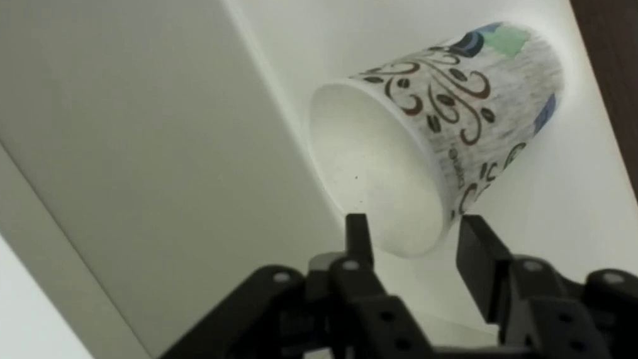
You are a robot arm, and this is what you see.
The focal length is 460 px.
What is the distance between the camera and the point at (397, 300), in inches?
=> 4.0 in.
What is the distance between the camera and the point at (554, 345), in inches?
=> 3.4 in.
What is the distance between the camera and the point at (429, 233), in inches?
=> 7.2 in.
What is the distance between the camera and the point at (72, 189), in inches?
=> 15.0 in.
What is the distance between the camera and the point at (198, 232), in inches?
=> 17.2 in.
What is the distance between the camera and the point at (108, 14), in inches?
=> 15.6 in.
